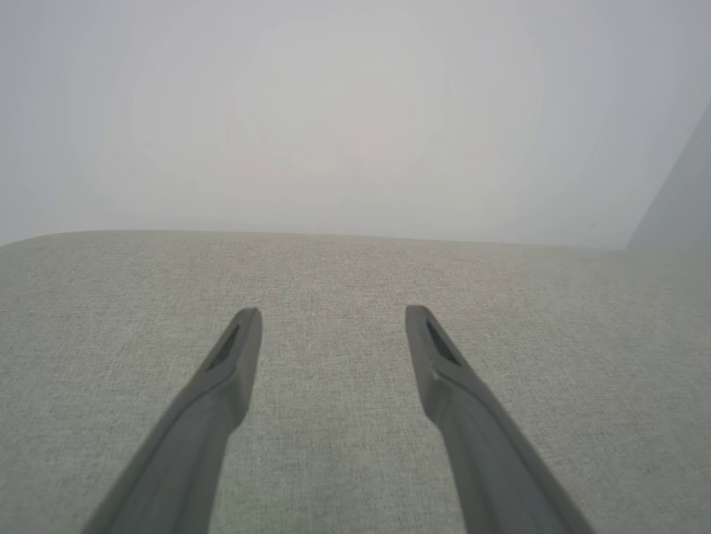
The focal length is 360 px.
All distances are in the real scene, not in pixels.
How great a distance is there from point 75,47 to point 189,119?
0.152 m

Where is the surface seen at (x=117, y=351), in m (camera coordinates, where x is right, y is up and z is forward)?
(-0.152, -0.055, 0.226)

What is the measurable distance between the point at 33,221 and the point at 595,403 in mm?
735

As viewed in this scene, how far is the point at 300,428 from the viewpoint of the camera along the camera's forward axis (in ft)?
0.646

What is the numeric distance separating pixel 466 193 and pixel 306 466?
53.2 centimetres

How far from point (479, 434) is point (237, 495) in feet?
0.480

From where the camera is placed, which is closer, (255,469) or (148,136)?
(255,469)

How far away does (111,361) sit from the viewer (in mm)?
219

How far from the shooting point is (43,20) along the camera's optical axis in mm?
394

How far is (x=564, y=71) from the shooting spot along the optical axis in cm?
52.2

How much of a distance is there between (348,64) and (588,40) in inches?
13.22

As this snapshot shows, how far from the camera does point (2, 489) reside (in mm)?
154

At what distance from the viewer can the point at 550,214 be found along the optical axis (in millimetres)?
668

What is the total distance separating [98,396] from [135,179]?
423mm

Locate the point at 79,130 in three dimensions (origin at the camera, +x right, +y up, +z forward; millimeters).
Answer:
(-379, 187, 471)

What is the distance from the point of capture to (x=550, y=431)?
0.210 metres

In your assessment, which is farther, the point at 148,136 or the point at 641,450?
the point at 148,136

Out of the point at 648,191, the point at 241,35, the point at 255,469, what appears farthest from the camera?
the point at 648,191

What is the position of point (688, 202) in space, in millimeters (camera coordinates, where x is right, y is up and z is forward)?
(612, 119, 674)

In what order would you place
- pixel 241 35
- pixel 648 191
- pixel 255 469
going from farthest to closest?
pixel 648 191 > pixel 241 35 > pixel 255 469

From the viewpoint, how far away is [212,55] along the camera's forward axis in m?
0.445

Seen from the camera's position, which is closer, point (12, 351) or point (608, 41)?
point (12, 351)

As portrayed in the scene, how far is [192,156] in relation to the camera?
513 mm
